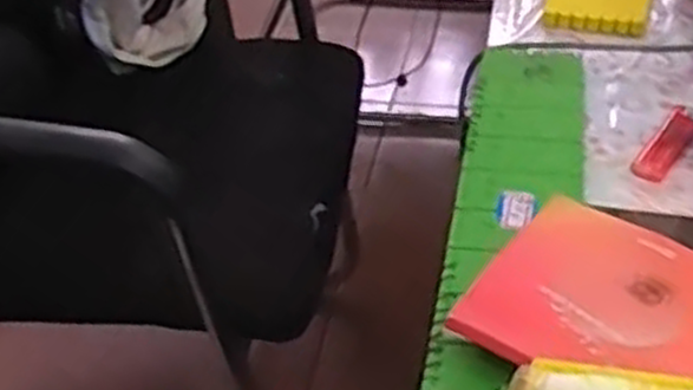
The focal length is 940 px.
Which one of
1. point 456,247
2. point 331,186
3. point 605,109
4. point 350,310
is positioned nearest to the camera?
point 456,247

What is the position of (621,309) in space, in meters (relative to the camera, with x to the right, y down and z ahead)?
(0.133, 0.055, 0.443)

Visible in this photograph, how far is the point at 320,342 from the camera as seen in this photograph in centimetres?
134.7

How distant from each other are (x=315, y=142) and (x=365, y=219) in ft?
1.783

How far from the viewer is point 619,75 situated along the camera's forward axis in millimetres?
661

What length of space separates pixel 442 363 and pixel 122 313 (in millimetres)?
536

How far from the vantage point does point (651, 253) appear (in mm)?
479

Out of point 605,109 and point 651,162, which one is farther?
point 605,109

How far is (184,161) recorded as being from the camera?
3.341 ft

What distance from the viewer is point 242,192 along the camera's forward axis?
994 millimetres

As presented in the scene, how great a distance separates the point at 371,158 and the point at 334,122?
624 millimetres

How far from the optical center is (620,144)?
0.594 m

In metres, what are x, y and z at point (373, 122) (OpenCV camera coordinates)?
(0.053, -0.140, 1.805)

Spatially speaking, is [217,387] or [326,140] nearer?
[326,140]

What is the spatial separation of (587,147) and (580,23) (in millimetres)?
164

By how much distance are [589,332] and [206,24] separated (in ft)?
2.754

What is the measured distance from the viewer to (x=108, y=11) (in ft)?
3.524

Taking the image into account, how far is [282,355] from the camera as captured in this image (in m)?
1.306

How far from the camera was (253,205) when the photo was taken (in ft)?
3.232

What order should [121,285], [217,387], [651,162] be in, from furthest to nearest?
[217,387]
[121,285]
[651,162]

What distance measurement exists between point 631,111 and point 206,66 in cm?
63.7

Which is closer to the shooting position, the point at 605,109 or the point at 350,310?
the point at 605,109

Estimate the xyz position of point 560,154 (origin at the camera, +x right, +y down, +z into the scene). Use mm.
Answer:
(135, -26, 583)
